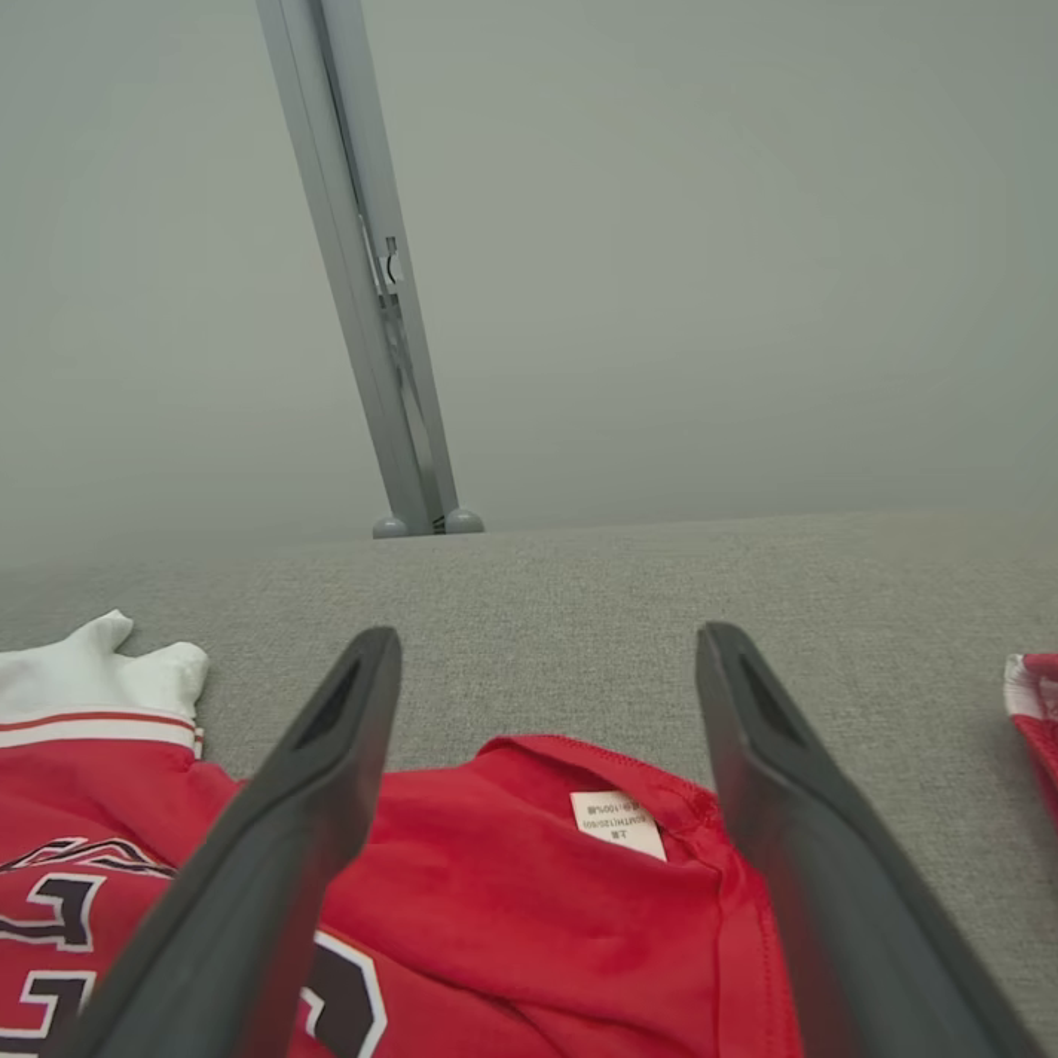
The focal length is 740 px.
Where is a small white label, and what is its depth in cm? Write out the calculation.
Pixel: (608, 815)
Edge pixels: (571, 801), (658, 832)
Apparent size = √((658 - 571)² + (832 - 801)²) = 92 px
True size ≈ 2.9 cm
Depth = focal length × true size / apparent size = 740 × 2.9 / 92 = 23.3 cm
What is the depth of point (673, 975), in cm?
18.0
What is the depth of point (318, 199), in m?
0.61
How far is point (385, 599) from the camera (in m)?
0.39
